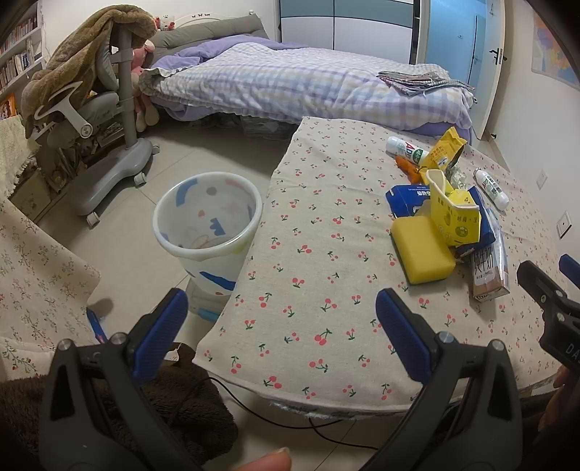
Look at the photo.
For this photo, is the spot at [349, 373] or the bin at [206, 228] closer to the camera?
The spot at [349, 373].
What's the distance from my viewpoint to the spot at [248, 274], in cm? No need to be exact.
26 centimeters.
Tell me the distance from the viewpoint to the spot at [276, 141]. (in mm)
1090 millimeters.
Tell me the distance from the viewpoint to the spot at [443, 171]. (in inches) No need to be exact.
12 inches.
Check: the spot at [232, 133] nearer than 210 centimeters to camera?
Yes.
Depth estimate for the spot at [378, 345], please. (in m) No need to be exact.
0.18 meters.
